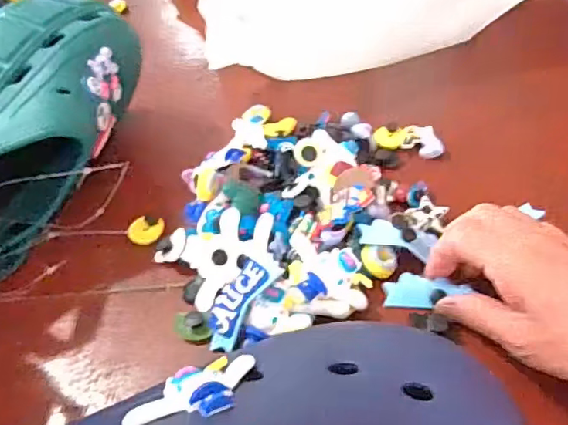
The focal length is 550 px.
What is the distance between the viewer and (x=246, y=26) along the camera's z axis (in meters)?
0.49

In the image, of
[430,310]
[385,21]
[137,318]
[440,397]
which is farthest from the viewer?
[385,21]

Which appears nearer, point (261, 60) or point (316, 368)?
point (316, 368)

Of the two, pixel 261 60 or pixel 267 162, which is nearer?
pixel 267 162

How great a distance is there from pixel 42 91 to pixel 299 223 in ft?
0.63

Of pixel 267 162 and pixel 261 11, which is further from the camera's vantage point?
pixel 261 11

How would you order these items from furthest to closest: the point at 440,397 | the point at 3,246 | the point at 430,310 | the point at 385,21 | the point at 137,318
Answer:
the point at 385,21 → the point at 3,246 → the point at 137,318 → the point at 430,310 → the point at 440,397

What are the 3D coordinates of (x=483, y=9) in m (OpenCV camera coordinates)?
(0.168, -0.171, 0.449)

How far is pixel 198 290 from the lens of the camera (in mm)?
349

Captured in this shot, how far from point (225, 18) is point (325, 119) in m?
0.13

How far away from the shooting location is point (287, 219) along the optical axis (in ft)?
1.19

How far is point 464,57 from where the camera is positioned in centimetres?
49.2

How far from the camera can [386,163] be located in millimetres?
413

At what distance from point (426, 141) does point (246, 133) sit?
14.5 cm

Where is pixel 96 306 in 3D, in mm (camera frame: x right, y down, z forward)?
(-121, 61, 367)

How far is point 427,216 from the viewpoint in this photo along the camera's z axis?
0.36 m

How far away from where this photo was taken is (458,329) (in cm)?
30.7

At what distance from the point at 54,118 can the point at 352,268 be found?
8.61 inches

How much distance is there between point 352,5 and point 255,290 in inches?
11.31

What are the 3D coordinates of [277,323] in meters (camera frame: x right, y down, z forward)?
(-0.003, 0.065, 0.321)

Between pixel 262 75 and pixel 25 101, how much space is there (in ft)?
0.70

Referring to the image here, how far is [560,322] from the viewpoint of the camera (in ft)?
0.80

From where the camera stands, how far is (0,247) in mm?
396
